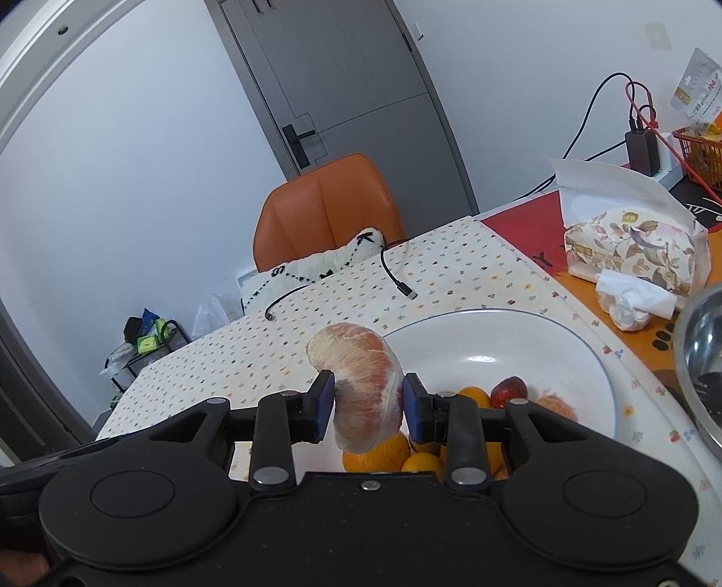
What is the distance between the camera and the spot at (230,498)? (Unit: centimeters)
4.7 cm

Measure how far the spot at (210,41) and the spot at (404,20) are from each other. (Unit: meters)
1.016 m

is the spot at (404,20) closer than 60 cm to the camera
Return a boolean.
false

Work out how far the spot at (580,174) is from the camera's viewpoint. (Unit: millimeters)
235 mm

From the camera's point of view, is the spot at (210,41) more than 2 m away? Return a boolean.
false

